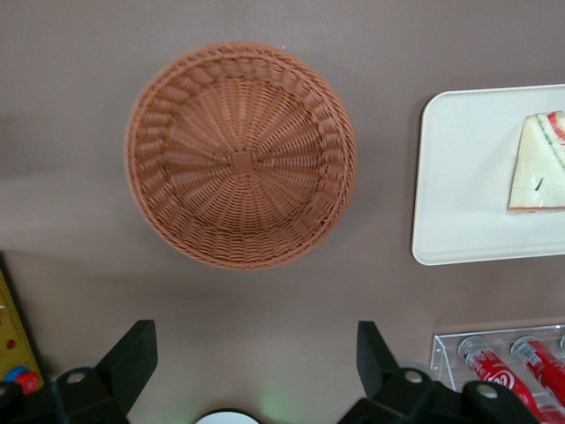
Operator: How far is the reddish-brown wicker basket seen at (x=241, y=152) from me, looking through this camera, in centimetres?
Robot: About 47.2 cm
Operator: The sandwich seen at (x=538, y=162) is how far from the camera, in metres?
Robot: About 0.508 m
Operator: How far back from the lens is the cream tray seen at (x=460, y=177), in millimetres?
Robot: About 511 mm
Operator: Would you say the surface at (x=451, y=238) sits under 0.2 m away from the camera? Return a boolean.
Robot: False
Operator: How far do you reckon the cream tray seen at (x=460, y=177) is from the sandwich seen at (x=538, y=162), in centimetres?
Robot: About 11.9 cm
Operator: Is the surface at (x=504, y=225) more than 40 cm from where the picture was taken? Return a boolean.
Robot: True
